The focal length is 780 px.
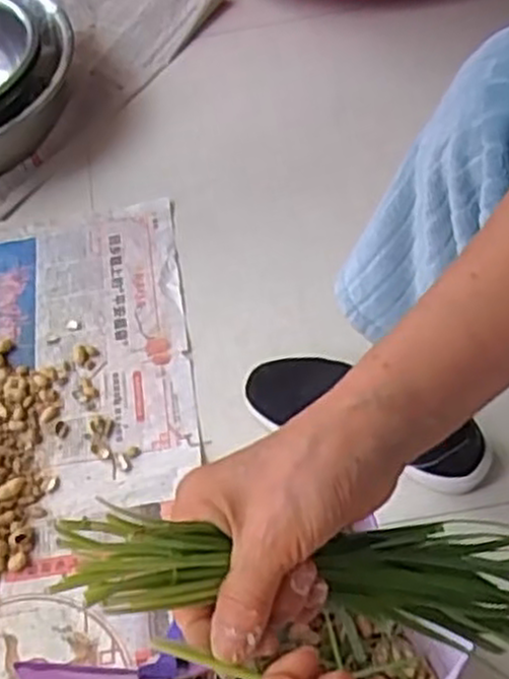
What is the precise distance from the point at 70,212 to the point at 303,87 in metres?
0.393

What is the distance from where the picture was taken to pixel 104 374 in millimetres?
882

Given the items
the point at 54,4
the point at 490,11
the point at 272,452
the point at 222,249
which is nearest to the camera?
the point at 272,452

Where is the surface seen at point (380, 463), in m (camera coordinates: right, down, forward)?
(0.051, 0.050, 0.327)

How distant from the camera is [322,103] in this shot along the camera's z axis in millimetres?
1125

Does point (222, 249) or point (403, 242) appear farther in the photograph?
point (222, 249)

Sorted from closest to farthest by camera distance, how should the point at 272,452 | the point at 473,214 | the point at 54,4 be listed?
the point at 272,452 → the point at 473,214 → the point at 54,4

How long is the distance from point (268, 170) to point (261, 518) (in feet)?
2.691

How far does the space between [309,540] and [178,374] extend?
0.578 meters

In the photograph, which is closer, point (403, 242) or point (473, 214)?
point (473, 214)

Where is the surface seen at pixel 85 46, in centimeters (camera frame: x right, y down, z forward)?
(-26.6, -46.2, 118.9)

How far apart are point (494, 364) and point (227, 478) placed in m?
0.123

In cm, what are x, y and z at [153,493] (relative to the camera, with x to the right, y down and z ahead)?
(-10.4, 15.6, 80.3)

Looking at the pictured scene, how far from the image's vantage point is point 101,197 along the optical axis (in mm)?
1022

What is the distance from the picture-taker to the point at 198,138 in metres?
1.082

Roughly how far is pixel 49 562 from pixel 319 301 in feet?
1.398

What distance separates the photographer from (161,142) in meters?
1.083

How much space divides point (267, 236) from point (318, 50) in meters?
0.336

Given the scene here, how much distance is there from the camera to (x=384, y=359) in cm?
33.3

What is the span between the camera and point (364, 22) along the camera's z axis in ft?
3.908

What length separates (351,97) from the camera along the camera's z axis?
1.132m

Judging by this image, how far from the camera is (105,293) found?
37.32 inches

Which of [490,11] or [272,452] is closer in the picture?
[272,452]
